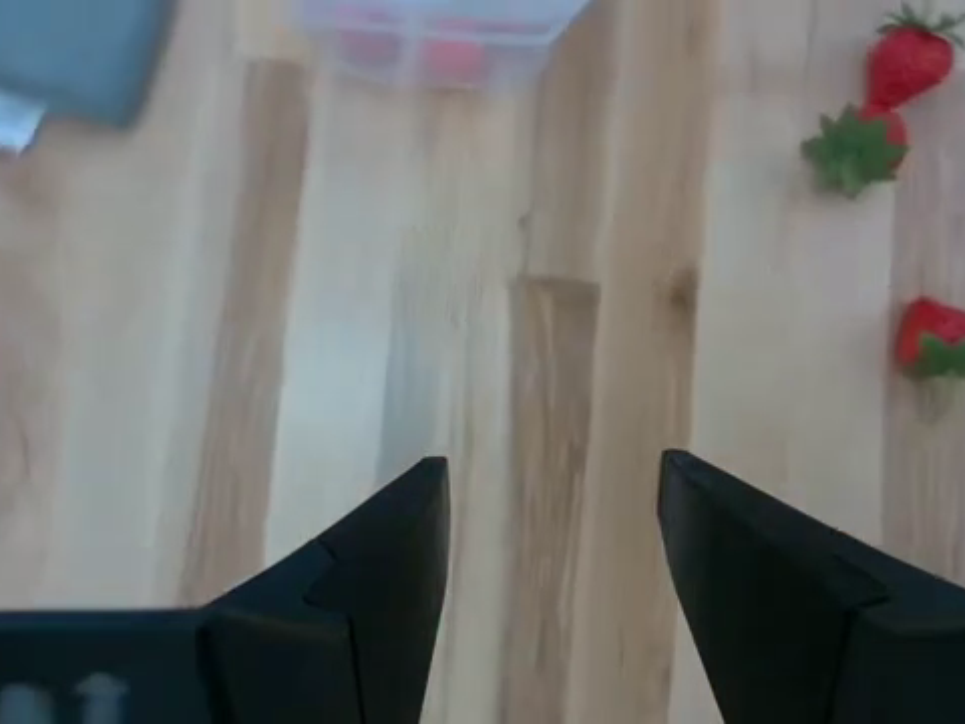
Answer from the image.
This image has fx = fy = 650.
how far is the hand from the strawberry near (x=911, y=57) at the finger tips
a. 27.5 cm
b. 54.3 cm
a
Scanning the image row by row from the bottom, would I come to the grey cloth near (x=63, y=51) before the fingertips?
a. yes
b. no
b
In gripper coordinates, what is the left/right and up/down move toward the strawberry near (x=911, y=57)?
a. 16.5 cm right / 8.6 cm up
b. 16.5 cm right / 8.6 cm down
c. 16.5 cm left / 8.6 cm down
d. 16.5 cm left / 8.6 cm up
a
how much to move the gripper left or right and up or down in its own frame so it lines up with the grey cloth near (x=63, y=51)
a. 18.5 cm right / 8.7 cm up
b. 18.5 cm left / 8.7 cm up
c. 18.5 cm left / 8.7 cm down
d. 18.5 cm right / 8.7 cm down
b
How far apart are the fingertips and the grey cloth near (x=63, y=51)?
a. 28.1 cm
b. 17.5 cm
a
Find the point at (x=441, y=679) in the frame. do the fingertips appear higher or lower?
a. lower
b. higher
b
